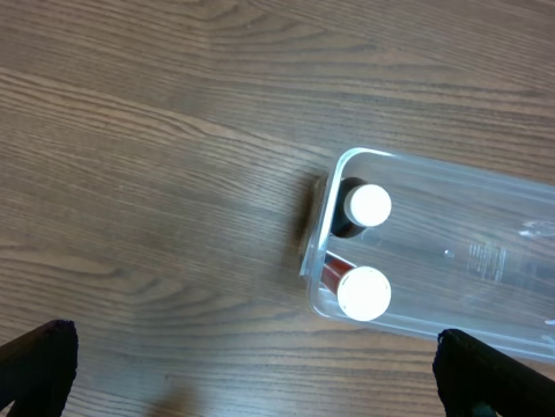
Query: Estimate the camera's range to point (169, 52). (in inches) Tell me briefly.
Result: Point (169, 52) lies at roughly 14.3 in from the camera.
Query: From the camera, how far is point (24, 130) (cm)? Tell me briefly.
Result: The distance between the lens and point (24, 130) is 34.5 cm.
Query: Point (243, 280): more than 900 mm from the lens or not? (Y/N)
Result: N
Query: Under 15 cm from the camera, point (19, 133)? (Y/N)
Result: N
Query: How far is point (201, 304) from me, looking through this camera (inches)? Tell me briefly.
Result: Measured from the camera, point (201, 304) is 14.3 in away.
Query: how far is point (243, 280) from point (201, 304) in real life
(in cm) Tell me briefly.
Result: Taking depth into account, point (201, 304) and point (243, 280) are 4.6 cm apart.
